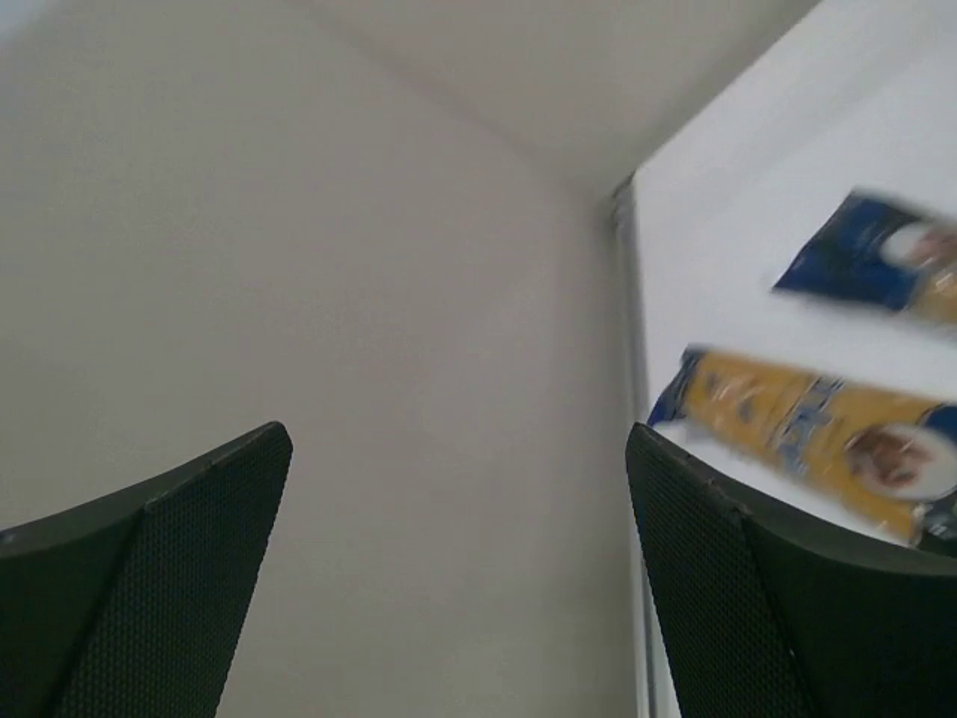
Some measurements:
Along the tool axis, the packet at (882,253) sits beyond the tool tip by 17.3 centimetres.
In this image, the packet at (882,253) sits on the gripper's right.
